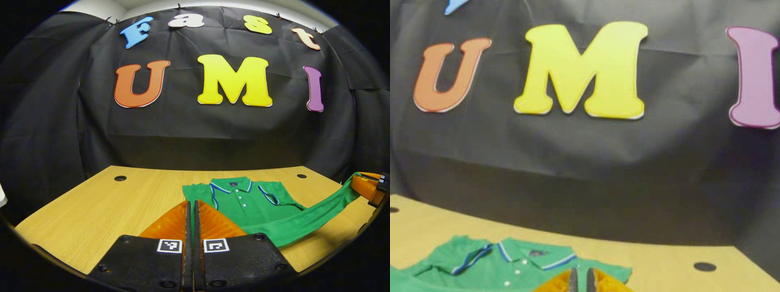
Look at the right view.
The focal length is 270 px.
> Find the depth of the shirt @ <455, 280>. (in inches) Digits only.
13.6
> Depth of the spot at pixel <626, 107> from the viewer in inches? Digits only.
24.5
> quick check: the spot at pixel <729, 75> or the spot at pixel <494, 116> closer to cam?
spot at pixel <729, 75>
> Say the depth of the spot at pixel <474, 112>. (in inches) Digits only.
27.9
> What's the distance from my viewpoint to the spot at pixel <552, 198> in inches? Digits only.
25.7
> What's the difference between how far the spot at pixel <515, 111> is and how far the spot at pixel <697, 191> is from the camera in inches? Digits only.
3.8
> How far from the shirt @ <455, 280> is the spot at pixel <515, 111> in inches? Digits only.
19.6
